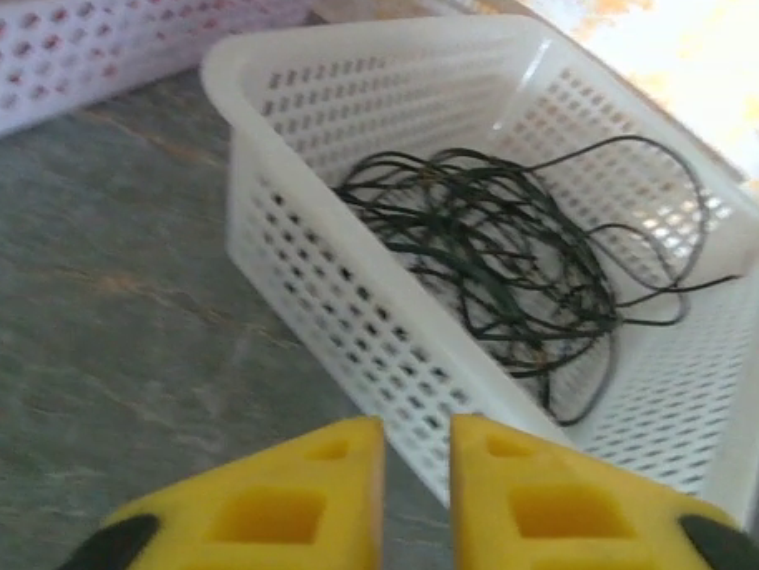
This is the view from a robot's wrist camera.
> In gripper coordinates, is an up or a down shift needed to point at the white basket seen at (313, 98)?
down
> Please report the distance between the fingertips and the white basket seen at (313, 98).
0.253 m
